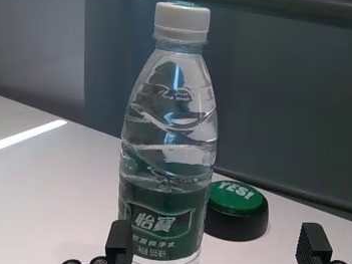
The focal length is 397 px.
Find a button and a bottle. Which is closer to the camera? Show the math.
Button: at (235, 205), depth: about 41.3 cm
Bottle: at (166, 156), depth: about 23.5 cm
Compare the depths: 23.5 < 41.3
Answer: bottle
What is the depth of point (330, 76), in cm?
89.6
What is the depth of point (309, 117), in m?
0.95
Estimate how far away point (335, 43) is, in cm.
86.5
